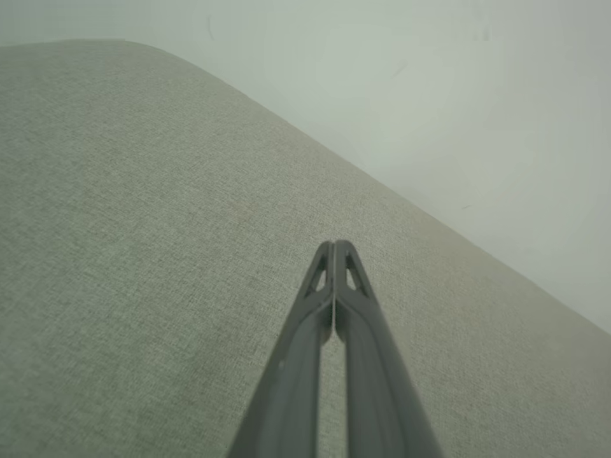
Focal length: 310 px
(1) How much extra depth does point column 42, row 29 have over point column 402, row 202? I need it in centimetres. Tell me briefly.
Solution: The gap is 18.7 centimetres.
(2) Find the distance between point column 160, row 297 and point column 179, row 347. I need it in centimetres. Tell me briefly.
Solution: Approximately 3.1 centimetres.
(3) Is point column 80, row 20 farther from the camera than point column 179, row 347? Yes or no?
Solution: Yes
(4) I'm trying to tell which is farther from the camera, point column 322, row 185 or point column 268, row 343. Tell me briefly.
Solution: Point column 322, row 185 is farther.
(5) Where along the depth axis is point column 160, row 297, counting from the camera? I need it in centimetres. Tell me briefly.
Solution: Around 17.5 centimetres.
